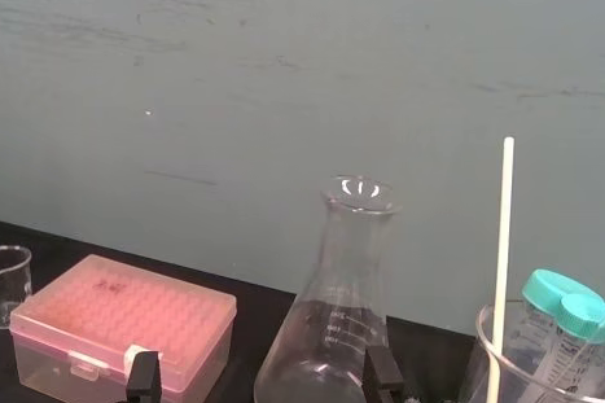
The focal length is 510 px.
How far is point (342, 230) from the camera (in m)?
0.259
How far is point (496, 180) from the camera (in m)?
0.600
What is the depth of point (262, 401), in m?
0.314
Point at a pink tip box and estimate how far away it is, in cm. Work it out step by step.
Pixel: (106, 310)
Endpoints: (27, 299), (217, 376)
Size in pixels = √((217 - 27)² + (376 - 299)²) = 205 px
True size ≈ 12.6 cm
Depth = focal length · true size / size in pixels = 510 · 12.6 / 205 = 31.3 cm
